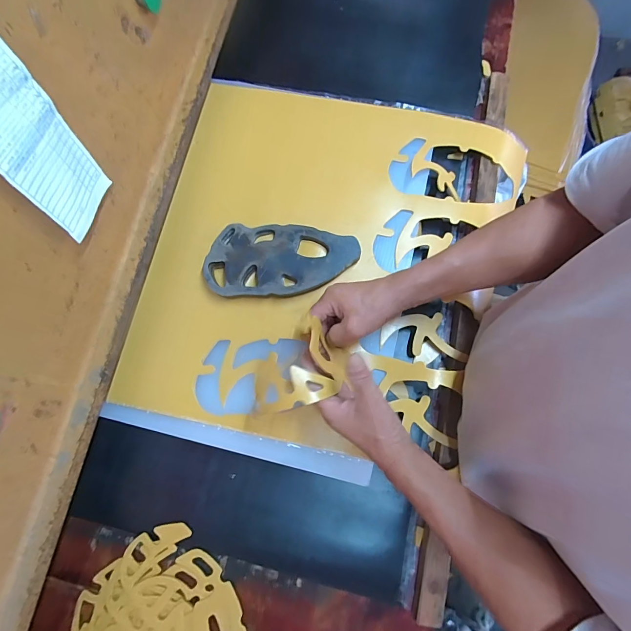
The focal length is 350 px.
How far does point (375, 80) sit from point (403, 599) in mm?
847

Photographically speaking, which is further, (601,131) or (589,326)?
(601,131)

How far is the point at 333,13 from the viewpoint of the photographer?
699 mm

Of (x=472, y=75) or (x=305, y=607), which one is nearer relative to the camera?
(x=305, y=607)

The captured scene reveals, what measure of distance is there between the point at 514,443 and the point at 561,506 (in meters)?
0.062

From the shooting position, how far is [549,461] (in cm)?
28.1

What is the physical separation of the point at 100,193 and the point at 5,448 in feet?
0.975

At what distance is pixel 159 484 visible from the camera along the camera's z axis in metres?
0.495

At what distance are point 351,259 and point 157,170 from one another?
0.315m

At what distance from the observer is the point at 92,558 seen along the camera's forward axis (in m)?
0.490

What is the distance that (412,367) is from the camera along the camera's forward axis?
0.487 m

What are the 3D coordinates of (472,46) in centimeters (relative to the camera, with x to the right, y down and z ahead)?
(29.1, -50.0, 64.5)

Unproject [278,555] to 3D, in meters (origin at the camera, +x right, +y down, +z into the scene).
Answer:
(-0.051, 0.329, 0.478)

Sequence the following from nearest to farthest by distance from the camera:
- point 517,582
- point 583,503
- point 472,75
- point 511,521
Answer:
point 583,503, point 517,582, point 511,521, point 472,75

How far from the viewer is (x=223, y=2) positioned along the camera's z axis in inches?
22.76

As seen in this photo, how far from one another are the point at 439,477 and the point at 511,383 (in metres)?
0.122

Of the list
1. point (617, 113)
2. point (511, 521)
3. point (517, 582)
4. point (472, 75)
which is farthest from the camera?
point (617, 113)

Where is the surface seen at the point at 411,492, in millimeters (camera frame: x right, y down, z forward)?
(100, 184, 361)

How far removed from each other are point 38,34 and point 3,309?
260mm

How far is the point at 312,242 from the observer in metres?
0.529

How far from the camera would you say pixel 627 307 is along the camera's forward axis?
231 millimetres

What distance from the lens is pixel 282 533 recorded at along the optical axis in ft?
1.568
